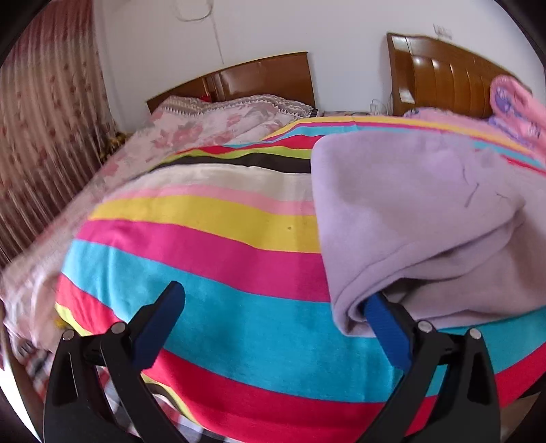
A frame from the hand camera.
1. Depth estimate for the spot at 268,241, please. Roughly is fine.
Approx. 7 inches
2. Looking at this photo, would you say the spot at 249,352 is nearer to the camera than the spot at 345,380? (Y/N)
N
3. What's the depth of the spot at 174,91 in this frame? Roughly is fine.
Approx. 56 inches
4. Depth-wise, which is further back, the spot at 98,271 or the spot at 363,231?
The spot at 98,271
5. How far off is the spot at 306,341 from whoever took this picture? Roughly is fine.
Approx. 5 inches
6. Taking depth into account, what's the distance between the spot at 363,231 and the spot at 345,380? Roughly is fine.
Approx. 4 inches
